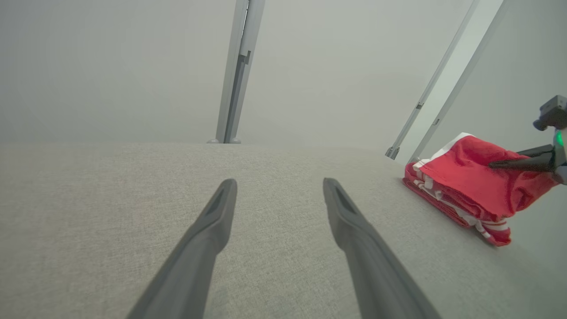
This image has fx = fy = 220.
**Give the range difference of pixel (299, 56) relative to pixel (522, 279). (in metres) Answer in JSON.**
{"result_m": 0.41}

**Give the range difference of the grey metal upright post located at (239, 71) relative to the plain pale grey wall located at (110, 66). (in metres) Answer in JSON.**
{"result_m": 0.17}

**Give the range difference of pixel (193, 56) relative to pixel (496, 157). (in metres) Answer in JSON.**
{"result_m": 0.19}

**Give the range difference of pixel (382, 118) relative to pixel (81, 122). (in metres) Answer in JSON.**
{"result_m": 0.54}

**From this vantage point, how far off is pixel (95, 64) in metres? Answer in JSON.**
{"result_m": 0.43}

